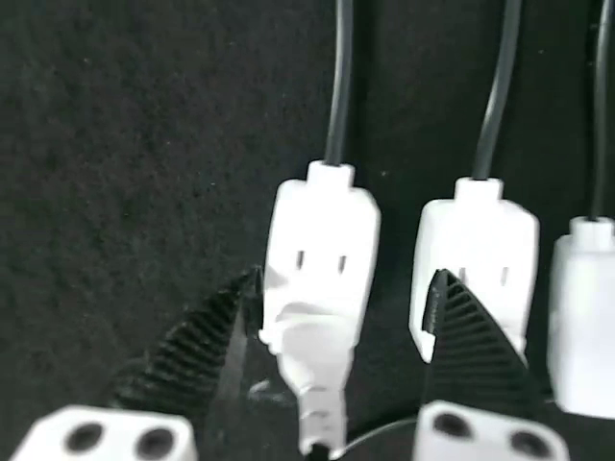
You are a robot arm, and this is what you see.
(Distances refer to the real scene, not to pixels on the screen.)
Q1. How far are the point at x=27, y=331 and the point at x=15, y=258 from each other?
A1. around 29 mm

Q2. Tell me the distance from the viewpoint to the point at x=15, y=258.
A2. around 150 mm

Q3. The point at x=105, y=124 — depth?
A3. around 135 mm

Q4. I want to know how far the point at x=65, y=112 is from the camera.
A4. around 134 mm

